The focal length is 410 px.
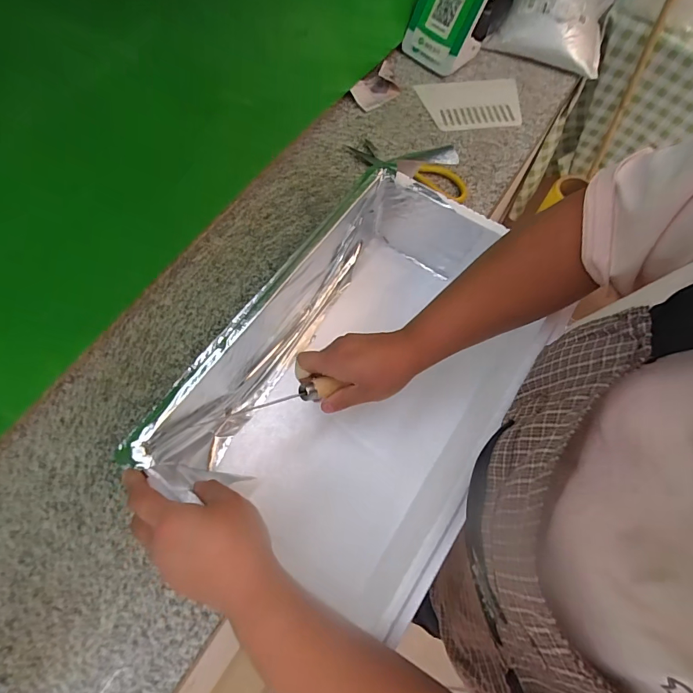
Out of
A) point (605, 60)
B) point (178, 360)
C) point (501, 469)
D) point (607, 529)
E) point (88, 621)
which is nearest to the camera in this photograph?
point (607, 529)

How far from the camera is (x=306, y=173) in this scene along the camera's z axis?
675mm

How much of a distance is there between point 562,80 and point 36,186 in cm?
99.4

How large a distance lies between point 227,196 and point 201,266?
41.5cm

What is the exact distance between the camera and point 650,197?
10.97 inches

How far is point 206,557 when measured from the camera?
29.3 cm

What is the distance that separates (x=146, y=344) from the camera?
534mm

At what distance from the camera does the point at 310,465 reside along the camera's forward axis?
475 mm

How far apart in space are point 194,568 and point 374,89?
0.825 metres

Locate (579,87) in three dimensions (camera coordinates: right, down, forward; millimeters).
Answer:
(490, -543, 870)

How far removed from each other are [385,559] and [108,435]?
13.52 inches

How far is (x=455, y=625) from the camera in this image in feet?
1.464

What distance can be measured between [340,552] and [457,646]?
17.0 centimetres

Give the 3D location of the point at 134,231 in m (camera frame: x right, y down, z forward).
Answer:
(-0.468, -0.254, 0.915)

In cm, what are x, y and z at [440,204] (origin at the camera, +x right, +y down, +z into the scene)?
(10.7, -16.1, 47.1)

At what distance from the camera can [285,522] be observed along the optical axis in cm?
44.1

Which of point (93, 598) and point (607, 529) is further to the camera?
point (93, 598)

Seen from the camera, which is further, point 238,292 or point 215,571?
point 238,292

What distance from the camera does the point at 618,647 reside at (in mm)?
170

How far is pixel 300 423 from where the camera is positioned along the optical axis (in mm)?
486

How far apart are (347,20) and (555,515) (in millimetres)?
967

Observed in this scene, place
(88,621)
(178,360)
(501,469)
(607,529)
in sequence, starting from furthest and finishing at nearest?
1. (178,360)
2. (88,621)
3. (501,469)
4. (607,529)
